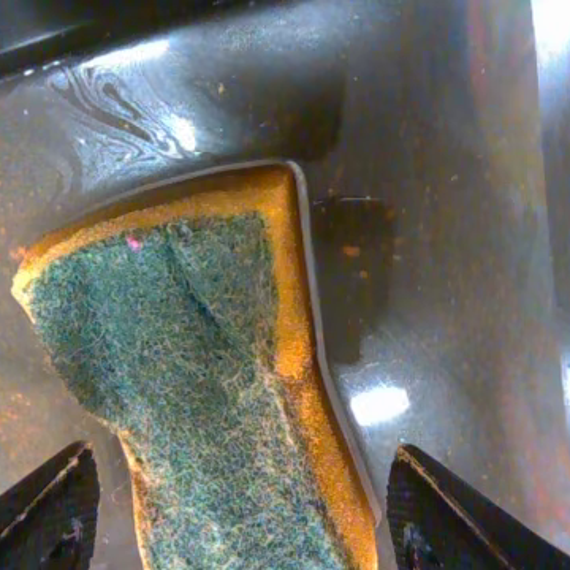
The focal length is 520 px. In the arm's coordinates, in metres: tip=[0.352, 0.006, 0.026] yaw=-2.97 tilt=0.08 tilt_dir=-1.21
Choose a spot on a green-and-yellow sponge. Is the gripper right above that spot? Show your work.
Green-and-yellow sponge: pixel (198, 364)
Going straight down, the gripper lands at: (240, 460)
Error right in the image ≈ -0.007 m
Error up in the image ≈ 0.020 m
Image right, in the arm's axes = (cos(yaw), sin(yaw)) = (cos(-2.97), sin(-2.97)) = (-0.985, -0.171)
Image up, in the arm's axes = (-sin(yaw), cos(yaw)) = (0.171, -0.985)
Move = error right × image right + error up × image up = -0.007 × (-0.985, -0.171) + 0.020 × (0.171, -0.985) = (0.010, -0.019) m
Target = tip + move = (0.352, 0.006) + (0.010, -0.019) = (0.362, -0.013) m
Distance to move = √(0.010² + (-0.019)²) = 0.021 m
Lined up (within 0.02 m)? 0.021 ≥ 0.02, so no
